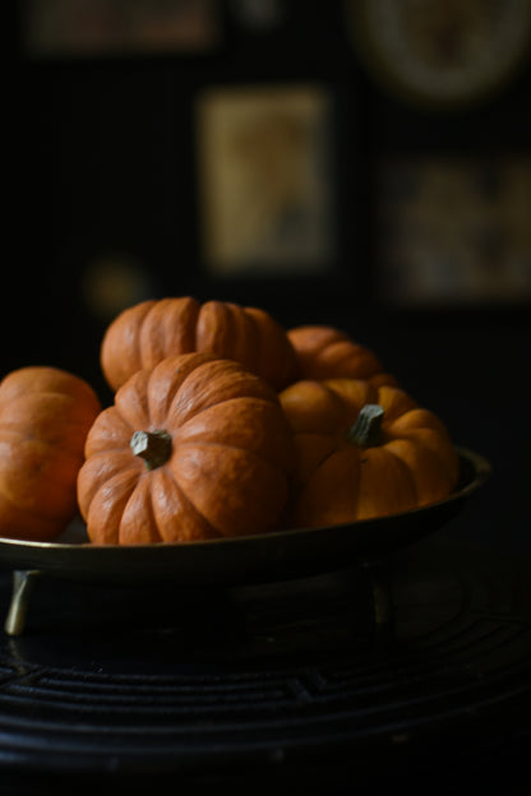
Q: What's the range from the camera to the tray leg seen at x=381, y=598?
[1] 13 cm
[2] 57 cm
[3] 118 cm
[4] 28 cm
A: [2] 57 cm
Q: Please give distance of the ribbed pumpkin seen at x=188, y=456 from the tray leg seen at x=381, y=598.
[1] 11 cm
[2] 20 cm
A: [1] 11 cm
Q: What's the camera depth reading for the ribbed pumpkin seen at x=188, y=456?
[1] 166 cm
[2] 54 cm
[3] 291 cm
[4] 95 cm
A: [2] 54 cm
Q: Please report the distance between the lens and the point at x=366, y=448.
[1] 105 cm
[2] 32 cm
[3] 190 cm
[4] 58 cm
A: [4] 58 cm
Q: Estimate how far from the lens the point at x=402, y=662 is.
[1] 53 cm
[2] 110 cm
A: [1] 53 cm
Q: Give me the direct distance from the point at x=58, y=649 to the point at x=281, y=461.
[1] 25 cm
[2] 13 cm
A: [2] 13 cm
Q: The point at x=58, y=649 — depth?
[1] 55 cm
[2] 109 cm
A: [1] 55 cm
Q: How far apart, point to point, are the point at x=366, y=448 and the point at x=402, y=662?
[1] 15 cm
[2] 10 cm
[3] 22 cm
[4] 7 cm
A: [2] 10 cm
